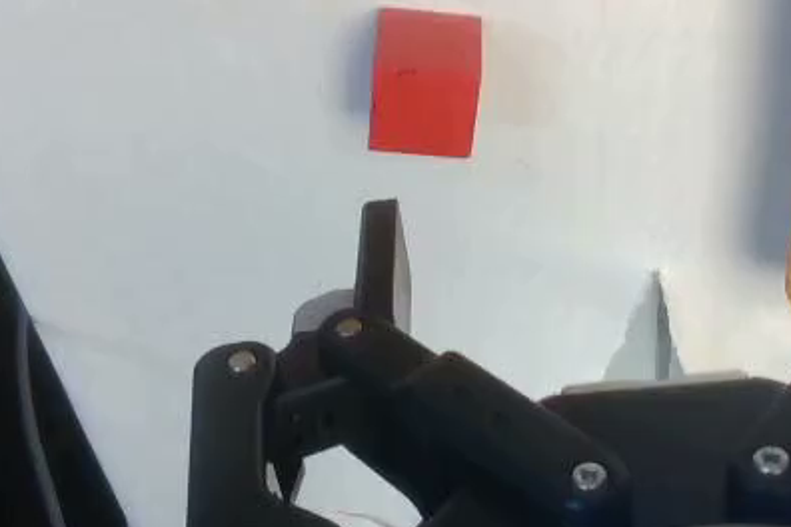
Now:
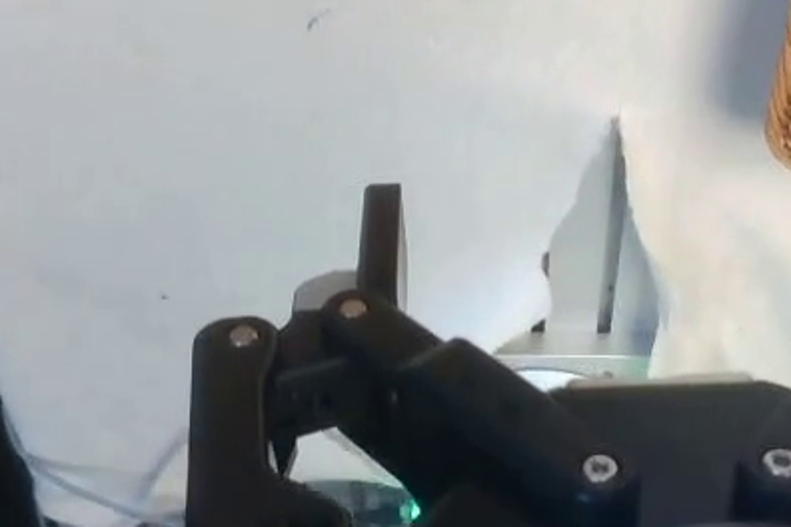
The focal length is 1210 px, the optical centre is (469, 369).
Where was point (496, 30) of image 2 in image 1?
[546, 209]
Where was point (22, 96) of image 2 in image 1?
[144, 282]
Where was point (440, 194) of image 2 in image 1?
[505, 339]
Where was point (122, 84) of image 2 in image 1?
[228, 268]
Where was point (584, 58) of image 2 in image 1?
[625, 226]
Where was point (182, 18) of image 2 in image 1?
[277, 215]
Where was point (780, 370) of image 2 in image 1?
out of view
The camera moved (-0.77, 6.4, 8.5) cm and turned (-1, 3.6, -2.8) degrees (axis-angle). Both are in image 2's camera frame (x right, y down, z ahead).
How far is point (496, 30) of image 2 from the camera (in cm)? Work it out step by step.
Same point in image 1: (546, 209)
Lens distortion: small
Corrected for the turn = (546, 209) rotated by (1, -3.6, 2.8) degrees = (478, 190)
Parallax in y = 190 - 30 = 160 px
Pixels from centre = 190 - 369 = -179 px
Depth = (focal length * move down - pixels from centre * move ahead) / parallax = (1210 * 6.4 - (-179) * 8.5) / 160 = (7744 - (-1521.5)) / 160 = 9265.5 / 160 = 57.9 cm
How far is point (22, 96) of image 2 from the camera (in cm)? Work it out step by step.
Same point in image 1: (144, 282)
Lens distortion: small
Corrected for the turn = (144, 282) rotated by (1, -3.6, 2.8) degrees = (66, 241)
Parallax in y = 241 - 96 = 145 px
Pixels from centre = 241 - 369 = -128 px
Depth = (focal length * move down - pixels from centre * move ahead) / parallax = (1210 * 6.4 - (-128) * 8.5) / 145 = (7744 - (-1088)) / 145 = 8832 / 145 = 60.9 cm
